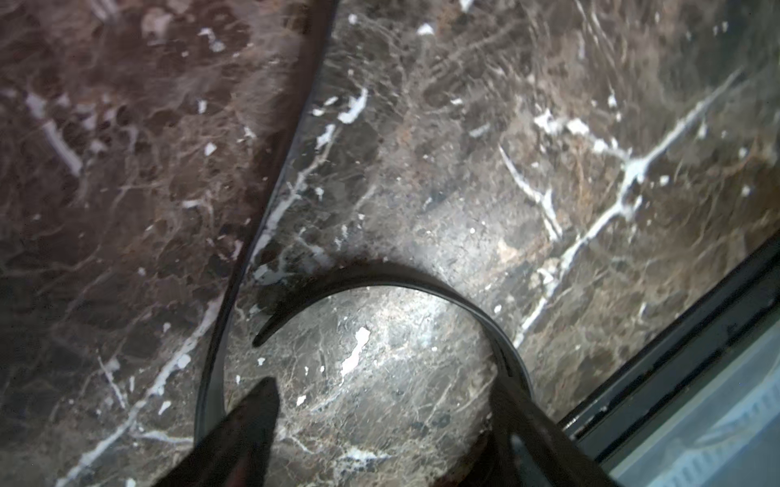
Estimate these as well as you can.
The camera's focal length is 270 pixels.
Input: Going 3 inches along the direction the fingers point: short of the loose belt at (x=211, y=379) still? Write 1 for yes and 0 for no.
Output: 0
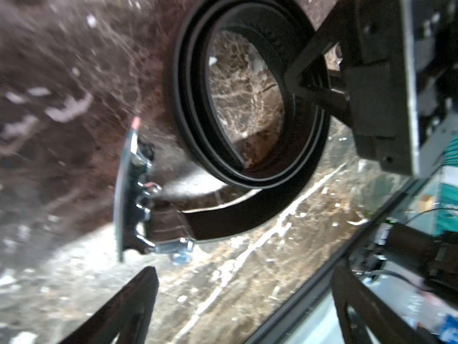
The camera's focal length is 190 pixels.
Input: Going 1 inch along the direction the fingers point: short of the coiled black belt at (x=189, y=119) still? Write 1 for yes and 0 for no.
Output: 1
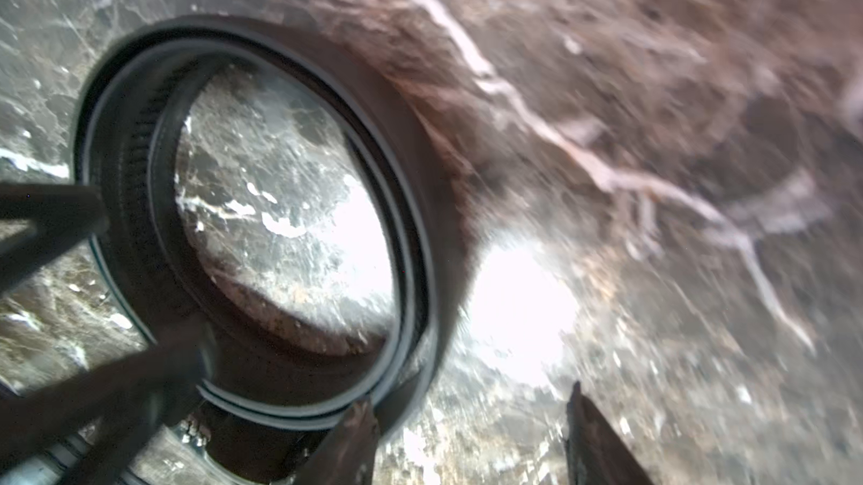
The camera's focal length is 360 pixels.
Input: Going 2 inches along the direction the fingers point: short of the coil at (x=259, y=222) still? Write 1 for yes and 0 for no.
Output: 1
